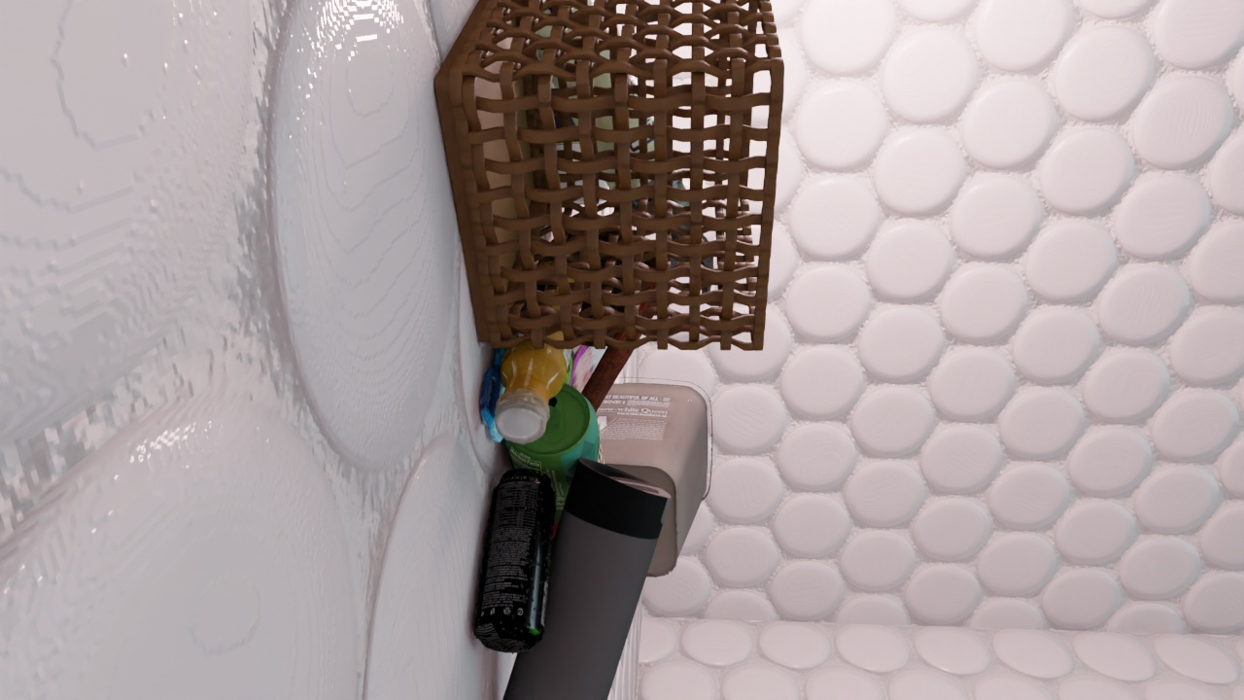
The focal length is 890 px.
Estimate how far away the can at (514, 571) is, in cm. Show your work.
Endpoints: (526, 468), (506, 652)
Actual size ≈ 14.5 cm
Size in the image = √((526 - 506)² + (652 - 468)²) = 185 px
Distance from the camera = focal length · actual size / size in the image = 890 · 14.5 / 185 = 69.8 cm
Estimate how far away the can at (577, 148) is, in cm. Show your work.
Endpoints: (599, 116), (599, 205)
Actual size ≈ 10.4 cm
Size in the image = 205 - 116 = 89 px
Distance from the camera = focal length · actual size / size in the image = 890 · 10.4 / 89 = 104.0 cm
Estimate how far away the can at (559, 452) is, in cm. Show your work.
Endpoints: (515, 467), (586, 398)
Actual size ≈ 9.0 cm
Size in the image = √((586 - 515)² + (467 - 398)²) = 99 px
Distance from the camera = focal length · actual size / size in the image = 890 · 9.0 / 99 = 80.9 cm
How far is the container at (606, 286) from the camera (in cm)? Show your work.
Endpoints: (536, 287), (655, 287)
Actual size ≈ 13.4 cm
Size in the image = 655 - 536 = 119 px
Distance from the camera = focal length · actual size / size in the image = 890 · 13.4 / 119 = 100.2 cm
